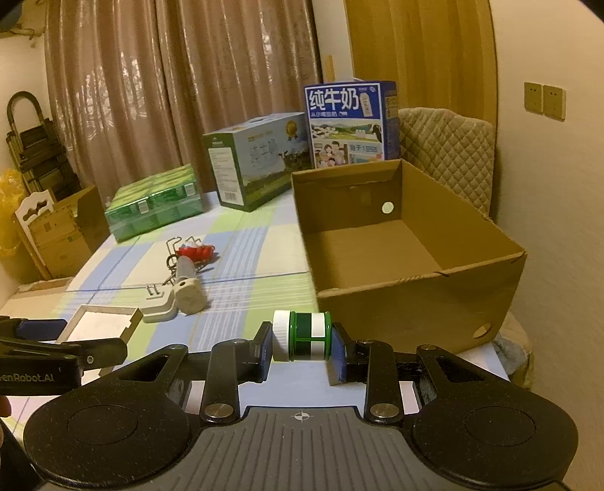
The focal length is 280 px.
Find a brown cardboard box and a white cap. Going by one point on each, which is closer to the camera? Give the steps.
Brown cardboard box: at (376, 271), depth ≈ 43.3 cm
White cap: at (282, 316), depth ≈ 13.6 cm
Compare the depths: 13.6 < 43.3
Closer: white cap
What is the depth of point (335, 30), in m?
0.72
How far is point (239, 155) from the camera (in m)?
0.60
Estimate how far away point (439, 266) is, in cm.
41.7
